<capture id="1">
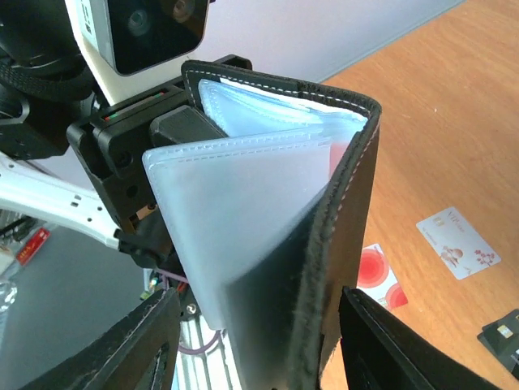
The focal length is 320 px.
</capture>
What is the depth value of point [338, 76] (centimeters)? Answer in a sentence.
The photo places point [338, 76] at a depth of 64.1 centimetres.

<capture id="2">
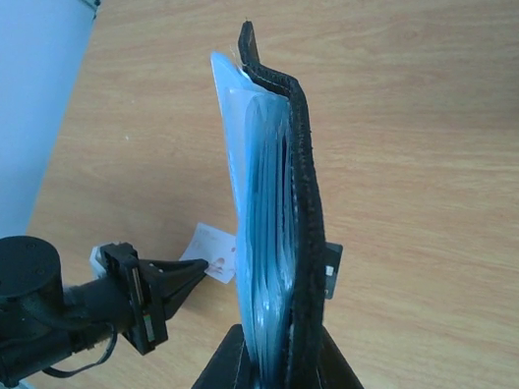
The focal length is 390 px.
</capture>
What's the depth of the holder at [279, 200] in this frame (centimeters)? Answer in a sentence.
From where the picture was taken, the holder at [279, 200] is about 8.0 centimetres away.

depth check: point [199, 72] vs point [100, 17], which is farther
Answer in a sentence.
For point [199, 72] versus point [100, 17], the deeper object is point [100, 17].

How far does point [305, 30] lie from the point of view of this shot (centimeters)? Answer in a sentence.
The distance from the camera to point [305, 30] comes out to 46.7 centimetres.

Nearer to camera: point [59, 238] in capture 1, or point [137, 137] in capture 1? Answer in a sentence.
Between point [137, 137] in capture 1 and point [59, 238] in capture 1, the nearer to the camera turns out to be point [137, 137] in capture 1.

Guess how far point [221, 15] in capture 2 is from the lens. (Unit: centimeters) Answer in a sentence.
From where the picture was taken, point [221, 15] in capture 2 is about 55.7 centimetres away.

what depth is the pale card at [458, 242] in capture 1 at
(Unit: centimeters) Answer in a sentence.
The pale card at [458, 242] in capture 1 is at a depth of 39.1 centimetres.

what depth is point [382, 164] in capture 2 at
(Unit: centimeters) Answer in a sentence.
The depth of point [382, 164] in capture 2 is 37.3 centimetres.

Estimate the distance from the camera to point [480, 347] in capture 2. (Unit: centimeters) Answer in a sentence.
Point [480, 347] in capture 2 is at a depth of 29.0 centimetres.

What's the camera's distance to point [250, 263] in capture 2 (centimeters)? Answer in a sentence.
The estimated depth of point [250, 263] in capture 2 from the camera is 7.8 centimetres.

